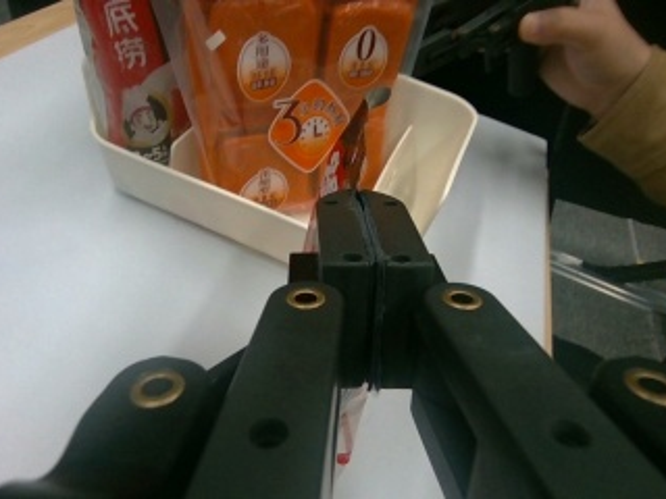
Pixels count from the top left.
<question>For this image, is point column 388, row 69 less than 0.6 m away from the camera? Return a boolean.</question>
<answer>true</answer>
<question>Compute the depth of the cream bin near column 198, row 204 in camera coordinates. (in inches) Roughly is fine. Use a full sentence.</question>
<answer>Relative to the camera, the cream bin near column 198, row 204 sits at a depth of 11 in.</answer>
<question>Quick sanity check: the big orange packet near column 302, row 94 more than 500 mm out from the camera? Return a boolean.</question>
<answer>false</answer>
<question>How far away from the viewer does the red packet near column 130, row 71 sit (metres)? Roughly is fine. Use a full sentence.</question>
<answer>Measured from the camera, the red packet near column 130, row 71 is 0.26 m away.</answer>
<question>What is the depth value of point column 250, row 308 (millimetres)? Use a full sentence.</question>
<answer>Point column 250, row 308 has a depth from the camera of 280 mm.</answer>
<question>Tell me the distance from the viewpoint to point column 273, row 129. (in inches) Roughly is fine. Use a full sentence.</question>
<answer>The z-distance from the camera to point column 273, row 129 is 11 in.</answer>
